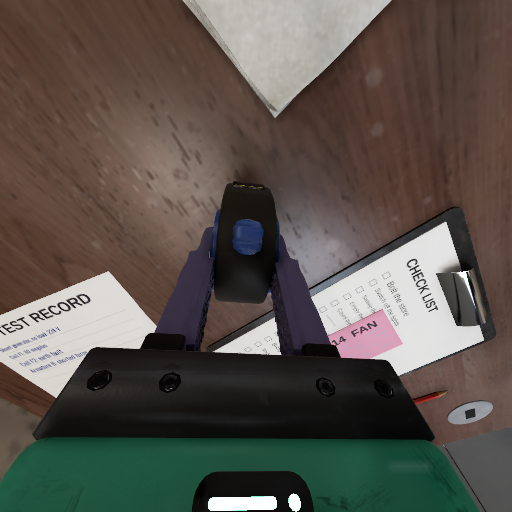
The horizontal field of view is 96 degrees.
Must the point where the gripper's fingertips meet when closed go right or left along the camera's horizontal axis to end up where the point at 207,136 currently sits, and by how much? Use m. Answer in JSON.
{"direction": "left", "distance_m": 0.029}

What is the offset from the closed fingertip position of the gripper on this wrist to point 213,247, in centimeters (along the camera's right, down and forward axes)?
(-1.4, 0.7, -4.3)

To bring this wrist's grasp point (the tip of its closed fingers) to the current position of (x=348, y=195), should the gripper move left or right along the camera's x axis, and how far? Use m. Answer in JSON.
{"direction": "right", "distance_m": 0.093}

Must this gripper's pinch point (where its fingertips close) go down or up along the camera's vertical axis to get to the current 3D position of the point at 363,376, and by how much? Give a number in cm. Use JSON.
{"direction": "down", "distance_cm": 4.3}

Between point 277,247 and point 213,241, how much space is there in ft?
0.12

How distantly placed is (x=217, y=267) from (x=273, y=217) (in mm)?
40

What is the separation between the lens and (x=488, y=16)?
0.501 ft

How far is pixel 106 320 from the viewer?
26.6cm

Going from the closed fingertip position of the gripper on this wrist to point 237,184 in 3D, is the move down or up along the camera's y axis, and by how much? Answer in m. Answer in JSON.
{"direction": "up", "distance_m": 0.036}

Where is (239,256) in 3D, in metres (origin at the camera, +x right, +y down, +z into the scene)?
(-0.009, 0.000, 0.118)

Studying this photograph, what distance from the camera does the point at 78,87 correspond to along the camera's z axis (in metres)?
0.16

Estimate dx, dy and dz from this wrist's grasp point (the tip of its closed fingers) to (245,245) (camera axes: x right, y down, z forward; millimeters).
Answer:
(4, 6, -54)

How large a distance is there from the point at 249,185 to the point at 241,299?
0.250ft

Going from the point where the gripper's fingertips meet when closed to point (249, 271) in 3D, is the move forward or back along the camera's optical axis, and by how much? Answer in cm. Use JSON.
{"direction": "back", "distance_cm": 4.6}

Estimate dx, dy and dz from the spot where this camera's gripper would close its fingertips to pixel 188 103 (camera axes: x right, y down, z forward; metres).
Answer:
(-0.041, -0.101, 0.001)

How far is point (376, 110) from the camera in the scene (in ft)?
0.58

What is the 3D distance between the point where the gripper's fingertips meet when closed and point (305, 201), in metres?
0.08

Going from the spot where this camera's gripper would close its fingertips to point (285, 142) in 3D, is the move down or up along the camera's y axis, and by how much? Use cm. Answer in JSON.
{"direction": "up", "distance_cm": 8.0}

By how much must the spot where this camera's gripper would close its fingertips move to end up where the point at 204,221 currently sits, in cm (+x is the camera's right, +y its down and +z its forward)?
(-3.9, -2.1, 4.6)

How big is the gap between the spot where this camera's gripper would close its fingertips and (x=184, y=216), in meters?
0.07
